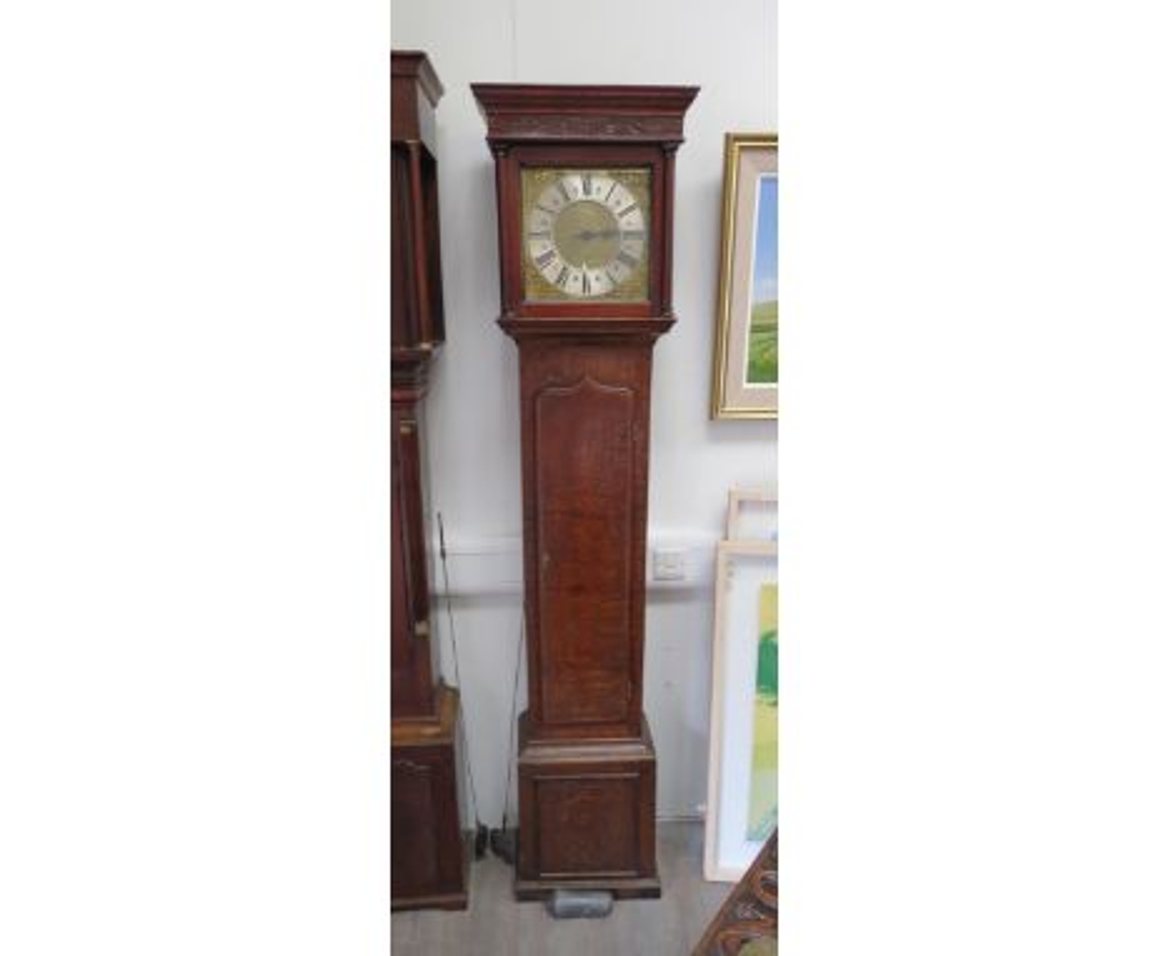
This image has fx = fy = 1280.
Which item takes up more length in the real world, the mahogany clock case at [414, 639] or the figured oak panel at [584, 546]? Format: JSON Answer: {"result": "mahogany clock case"}
Estimate the figured oak panel at [584, 546]'s real width, not how big it looks in the image. [meters] Format: JSON Answer: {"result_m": 0.2}
Estimate the signed dial plate's real width, not how big it looks in the image. [meters] Format: JSON Answer: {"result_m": 0.3}
